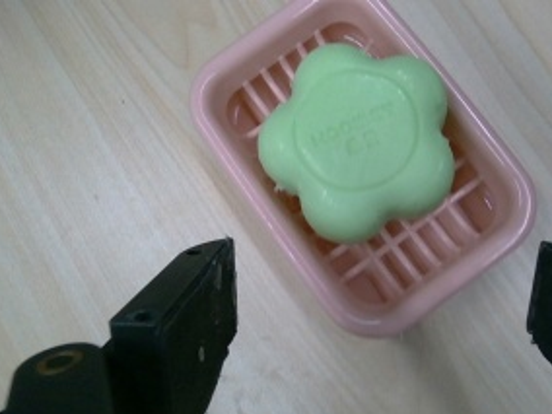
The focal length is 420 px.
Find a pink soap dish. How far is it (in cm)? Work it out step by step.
Pixel: (379, 280)
Edge pixels: (267, 225), (455, 87)
Span in the image = sqrt((455 - 267)^2 + (225 - 87)^2) = 233 px
True span ≈ 8.3 cm
Depth = focal length * true span / span in the image = 420 * 8.3 / 233 = 15.0 cm
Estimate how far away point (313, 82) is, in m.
0.13
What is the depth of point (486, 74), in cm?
18.3
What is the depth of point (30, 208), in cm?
19.0
